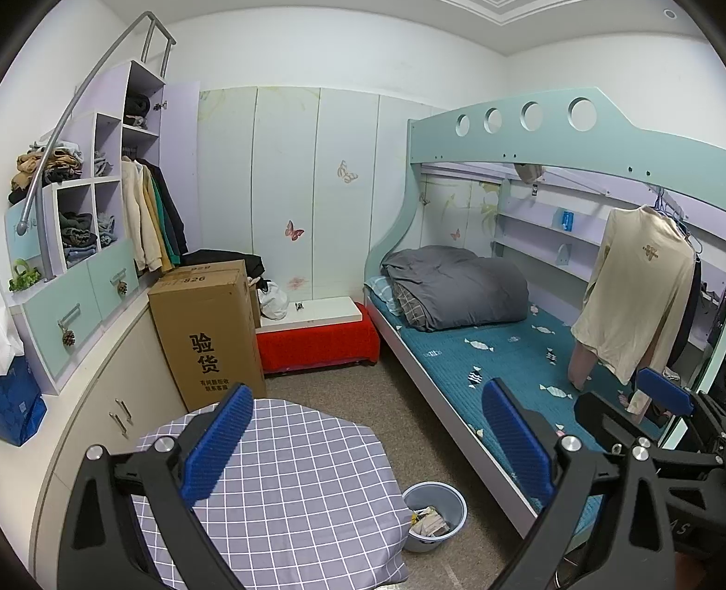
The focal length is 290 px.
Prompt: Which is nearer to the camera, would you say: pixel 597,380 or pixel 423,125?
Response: Pixel 597,380

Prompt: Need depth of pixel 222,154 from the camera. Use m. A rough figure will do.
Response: 1.5 metres

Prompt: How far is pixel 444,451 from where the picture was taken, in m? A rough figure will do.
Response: 1.2 metres

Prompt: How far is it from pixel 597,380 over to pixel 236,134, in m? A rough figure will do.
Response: 2.5 metres

